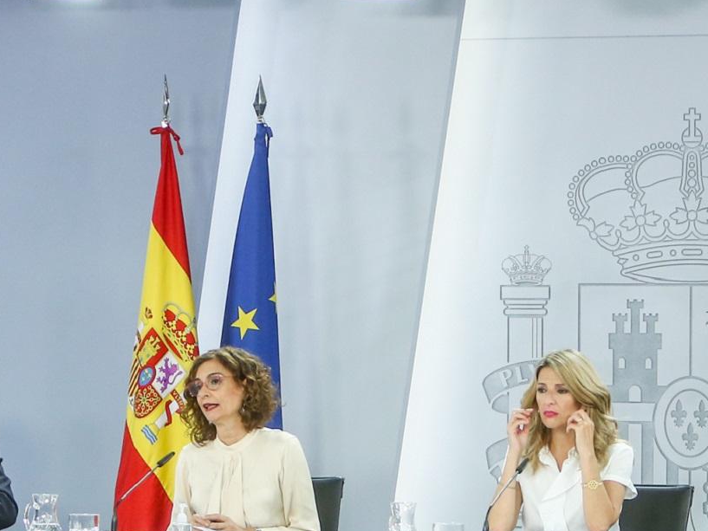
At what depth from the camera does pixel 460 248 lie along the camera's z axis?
11.4 m

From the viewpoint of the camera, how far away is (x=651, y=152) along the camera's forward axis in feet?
36.6

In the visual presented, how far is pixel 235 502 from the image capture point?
8.57 m

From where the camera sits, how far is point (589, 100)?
11.3 meters

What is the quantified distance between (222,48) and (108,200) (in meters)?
0.76

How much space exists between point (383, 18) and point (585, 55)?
0.83 meters

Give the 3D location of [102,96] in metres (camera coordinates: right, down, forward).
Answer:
(-1.01, -0.68, 11.40)

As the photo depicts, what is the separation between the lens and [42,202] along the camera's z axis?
11.4m

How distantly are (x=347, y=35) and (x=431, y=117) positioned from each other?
0.54 metres

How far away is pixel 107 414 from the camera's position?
11.1 metres

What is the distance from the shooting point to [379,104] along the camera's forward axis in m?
11.4

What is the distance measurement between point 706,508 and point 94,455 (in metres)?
2.40

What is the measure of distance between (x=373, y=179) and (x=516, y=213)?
589 millimetres

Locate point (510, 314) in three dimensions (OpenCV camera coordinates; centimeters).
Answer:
(63, 20, 1126)

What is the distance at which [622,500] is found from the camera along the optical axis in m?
8.36

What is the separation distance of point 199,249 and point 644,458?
1.94m

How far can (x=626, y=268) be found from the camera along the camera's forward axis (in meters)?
11.2

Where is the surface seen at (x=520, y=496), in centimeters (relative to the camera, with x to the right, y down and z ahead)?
(50, 70, 851)
